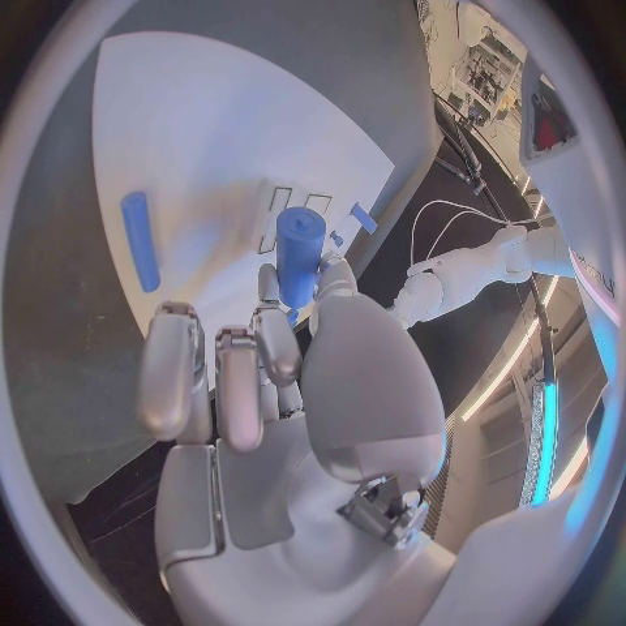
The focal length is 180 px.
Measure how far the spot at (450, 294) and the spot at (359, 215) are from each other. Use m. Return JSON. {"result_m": 0.257}
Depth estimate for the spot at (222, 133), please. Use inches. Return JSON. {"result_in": 2.9}
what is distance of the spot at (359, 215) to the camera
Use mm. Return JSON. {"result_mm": 240}
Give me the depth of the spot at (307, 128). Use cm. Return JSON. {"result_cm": 10.9}
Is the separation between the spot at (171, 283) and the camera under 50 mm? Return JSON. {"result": false}
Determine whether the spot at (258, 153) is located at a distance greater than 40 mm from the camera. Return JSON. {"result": true}
